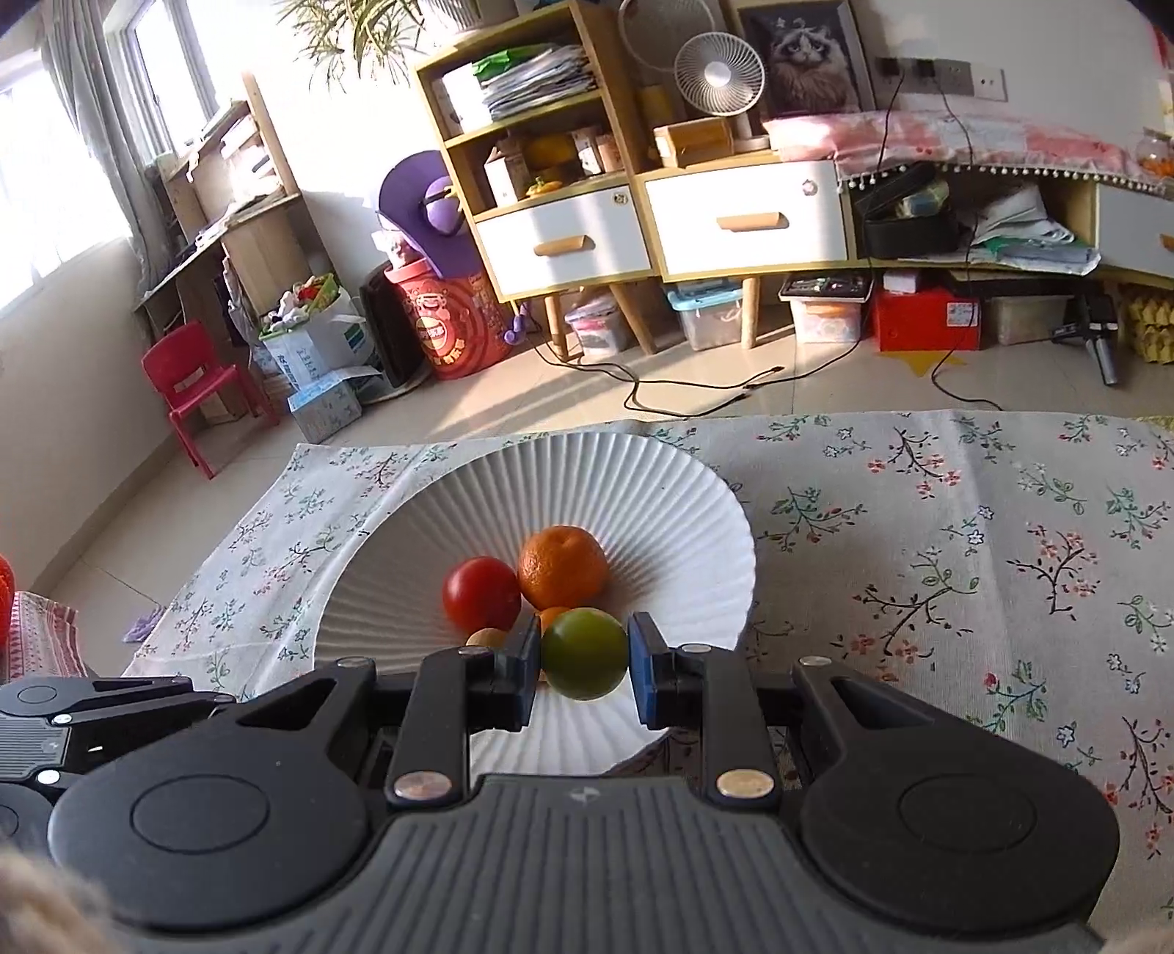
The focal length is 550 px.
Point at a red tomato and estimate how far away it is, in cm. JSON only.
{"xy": [483, 594], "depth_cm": 24.0}
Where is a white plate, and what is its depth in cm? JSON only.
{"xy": [670, 528], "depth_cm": 24.8}
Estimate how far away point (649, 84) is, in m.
0.877
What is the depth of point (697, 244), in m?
0.930
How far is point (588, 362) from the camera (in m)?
1.233
